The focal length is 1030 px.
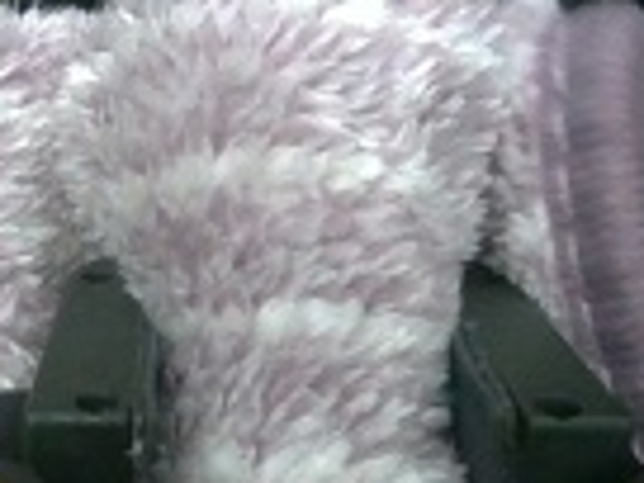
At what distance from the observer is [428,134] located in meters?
0.106

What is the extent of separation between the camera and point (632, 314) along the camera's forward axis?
12.0 centimetres

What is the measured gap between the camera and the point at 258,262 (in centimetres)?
9.7

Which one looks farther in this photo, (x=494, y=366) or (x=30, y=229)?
(x=30, y=229)

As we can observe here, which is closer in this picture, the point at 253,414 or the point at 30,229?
the point at 253,414

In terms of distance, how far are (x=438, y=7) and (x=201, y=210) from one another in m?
0.037

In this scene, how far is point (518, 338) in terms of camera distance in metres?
0.095

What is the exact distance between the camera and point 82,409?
0.080m

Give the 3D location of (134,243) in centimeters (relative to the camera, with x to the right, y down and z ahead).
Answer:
(-2.0, 0.0, 10.5)

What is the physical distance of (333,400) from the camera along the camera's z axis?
0.302ft

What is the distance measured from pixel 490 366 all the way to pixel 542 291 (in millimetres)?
33

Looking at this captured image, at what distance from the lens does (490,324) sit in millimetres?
97

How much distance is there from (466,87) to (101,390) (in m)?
0.053

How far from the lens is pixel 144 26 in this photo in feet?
0.383

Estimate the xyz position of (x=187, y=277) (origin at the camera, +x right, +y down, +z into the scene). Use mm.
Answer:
(-13, 3, 100)

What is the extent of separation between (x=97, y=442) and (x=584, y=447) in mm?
38

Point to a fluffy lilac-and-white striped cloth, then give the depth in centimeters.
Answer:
(291, 172), 9.9 centimeters
